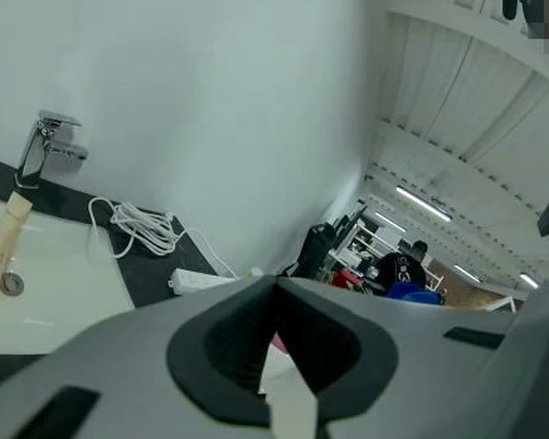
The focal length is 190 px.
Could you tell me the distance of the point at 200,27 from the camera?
521 mm

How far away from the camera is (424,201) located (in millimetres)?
4638

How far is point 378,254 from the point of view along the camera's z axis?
5401mm

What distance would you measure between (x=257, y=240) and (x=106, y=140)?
5.551 ft

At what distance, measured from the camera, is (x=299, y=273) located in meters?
2.645

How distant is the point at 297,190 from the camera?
2170 mm

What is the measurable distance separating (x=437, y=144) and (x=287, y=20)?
394.3 centimetres

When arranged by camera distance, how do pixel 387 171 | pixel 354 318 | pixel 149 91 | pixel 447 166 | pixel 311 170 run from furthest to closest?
pixel 387 171
pixel 447 166
pixel 311 170
pixel 149 91
pixel 354 318

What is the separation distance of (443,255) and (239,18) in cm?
750.6

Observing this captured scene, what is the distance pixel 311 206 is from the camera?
290.9 cm

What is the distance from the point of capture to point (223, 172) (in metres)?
1.190

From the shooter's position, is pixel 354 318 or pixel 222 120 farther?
pixel 222 120

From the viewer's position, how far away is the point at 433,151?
10.236 ft

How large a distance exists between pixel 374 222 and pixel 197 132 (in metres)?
6.040

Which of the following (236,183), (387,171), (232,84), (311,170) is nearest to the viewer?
(232,84)

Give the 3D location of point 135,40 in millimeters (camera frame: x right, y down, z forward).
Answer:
(-516, -614, 408)

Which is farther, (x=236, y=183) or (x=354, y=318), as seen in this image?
(x=236, y=183)

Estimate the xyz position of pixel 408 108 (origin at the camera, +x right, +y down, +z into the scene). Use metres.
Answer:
(2.505, -1.965, 2.673)

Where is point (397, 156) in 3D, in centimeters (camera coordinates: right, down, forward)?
(312.2, -150.6, 410.8)

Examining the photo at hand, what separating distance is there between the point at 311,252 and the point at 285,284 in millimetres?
2628

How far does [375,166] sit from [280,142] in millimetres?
4809

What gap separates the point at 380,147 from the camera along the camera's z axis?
167.12 inches
